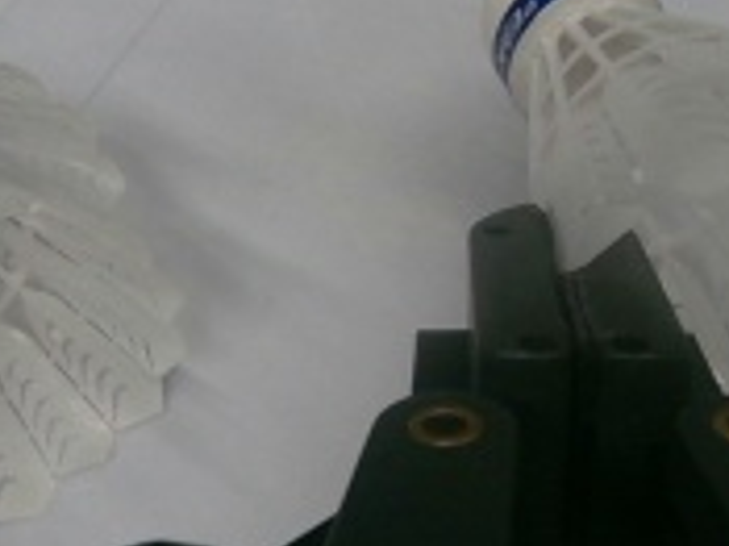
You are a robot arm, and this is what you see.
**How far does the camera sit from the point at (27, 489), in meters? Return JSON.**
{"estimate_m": 0.159}

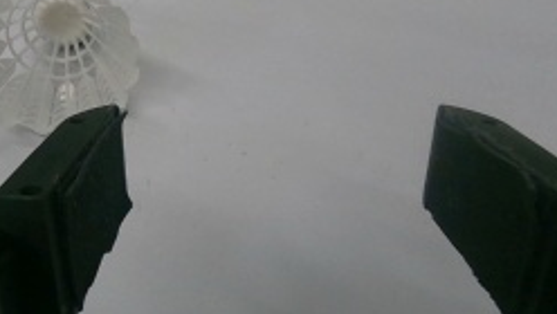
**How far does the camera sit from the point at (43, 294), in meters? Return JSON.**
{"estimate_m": 0.067}

